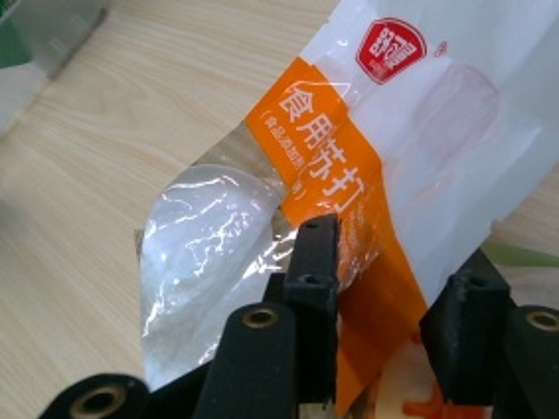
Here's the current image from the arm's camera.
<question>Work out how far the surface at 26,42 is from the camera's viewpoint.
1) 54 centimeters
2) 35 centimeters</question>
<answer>2</answer>
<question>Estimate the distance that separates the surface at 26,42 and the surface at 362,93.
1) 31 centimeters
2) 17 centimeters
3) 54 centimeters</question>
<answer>1</answer>
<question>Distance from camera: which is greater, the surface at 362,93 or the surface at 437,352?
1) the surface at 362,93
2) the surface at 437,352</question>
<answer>1</answer>
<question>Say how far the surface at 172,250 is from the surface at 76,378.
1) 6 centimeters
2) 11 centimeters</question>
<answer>2</answer>
